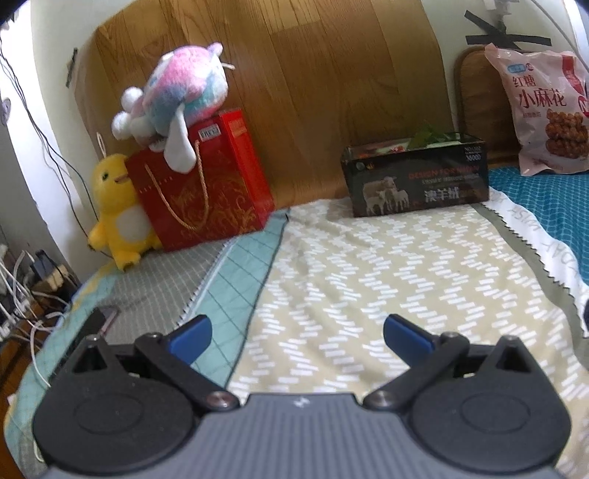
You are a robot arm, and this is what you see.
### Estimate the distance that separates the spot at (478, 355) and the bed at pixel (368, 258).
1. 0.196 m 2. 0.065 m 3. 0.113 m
1.

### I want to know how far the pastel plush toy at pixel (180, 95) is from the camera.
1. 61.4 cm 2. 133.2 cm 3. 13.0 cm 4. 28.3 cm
4.

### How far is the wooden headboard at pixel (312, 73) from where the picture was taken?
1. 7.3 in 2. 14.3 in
2.

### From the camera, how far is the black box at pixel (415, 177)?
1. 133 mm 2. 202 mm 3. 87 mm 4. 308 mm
4.

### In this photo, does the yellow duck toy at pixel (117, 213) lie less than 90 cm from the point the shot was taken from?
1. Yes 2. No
1.

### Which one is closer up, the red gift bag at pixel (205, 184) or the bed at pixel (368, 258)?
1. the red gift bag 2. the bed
2.

